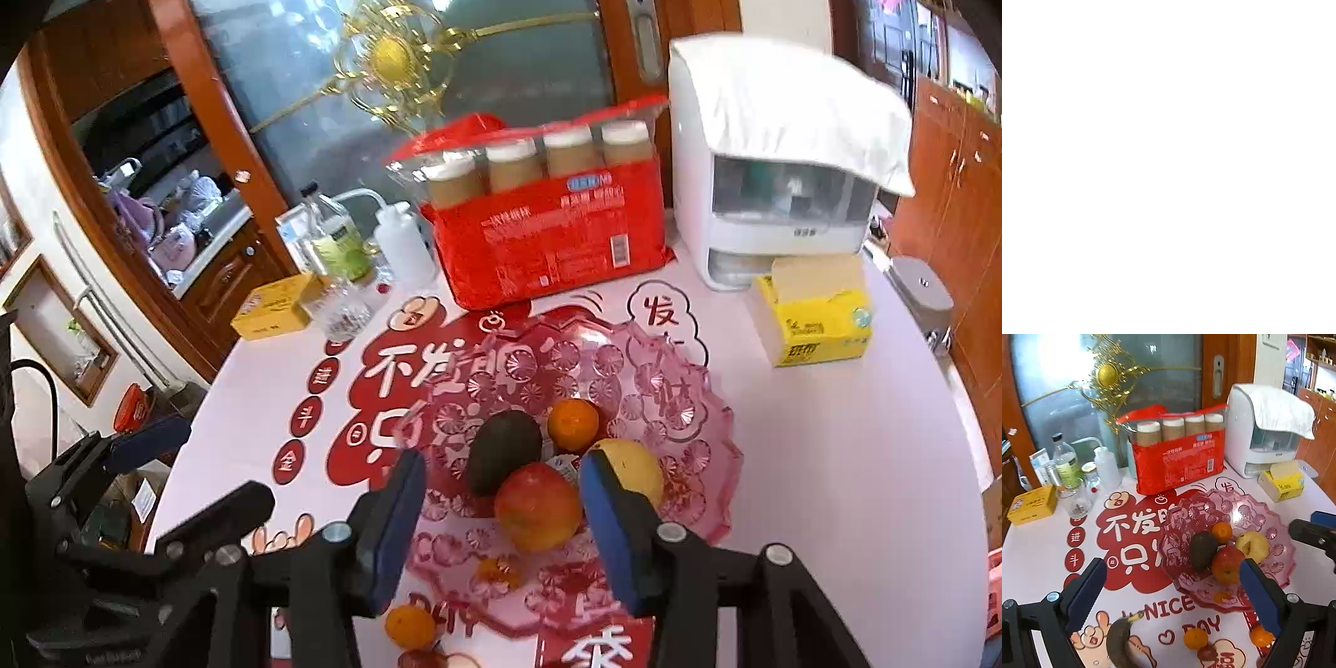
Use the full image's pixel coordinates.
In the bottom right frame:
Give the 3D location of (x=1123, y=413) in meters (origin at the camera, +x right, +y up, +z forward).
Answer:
(-0.143, 0.281, 0.508)

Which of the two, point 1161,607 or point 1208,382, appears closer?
point 1161,607

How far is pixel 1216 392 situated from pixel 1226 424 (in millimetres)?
124

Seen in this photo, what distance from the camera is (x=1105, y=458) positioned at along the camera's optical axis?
1.525ft

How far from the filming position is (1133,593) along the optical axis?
0.994 feet

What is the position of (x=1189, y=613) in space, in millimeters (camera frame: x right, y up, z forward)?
(36, -201, 273)

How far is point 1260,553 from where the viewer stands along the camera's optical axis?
0.29 m

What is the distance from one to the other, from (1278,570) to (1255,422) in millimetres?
352

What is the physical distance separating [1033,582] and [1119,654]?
271mm

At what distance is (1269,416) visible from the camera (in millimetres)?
369

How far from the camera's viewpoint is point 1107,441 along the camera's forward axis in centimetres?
56.3

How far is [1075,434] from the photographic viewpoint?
1.658 ft

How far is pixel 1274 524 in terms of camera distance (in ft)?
1.11

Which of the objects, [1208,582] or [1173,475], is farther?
[1173,475]

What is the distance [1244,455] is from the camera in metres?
0.47

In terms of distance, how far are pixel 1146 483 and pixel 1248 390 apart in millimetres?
374

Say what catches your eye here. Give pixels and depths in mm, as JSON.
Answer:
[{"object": "mandarin", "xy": [1221, 532], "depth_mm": 356}, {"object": "yellow tissue box", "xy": [1282, 485], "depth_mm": 442}, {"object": "dark avocado", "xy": [1201, 547], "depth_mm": 314}, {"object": "white appliance", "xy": [1265, 437], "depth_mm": 440}, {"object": "small dark red fruit", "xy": [1206, 653], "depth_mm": 197}, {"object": "yellow pear-like fruit", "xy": [1255, 546], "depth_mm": 296}]

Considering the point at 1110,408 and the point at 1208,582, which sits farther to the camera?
the point at 1110,408
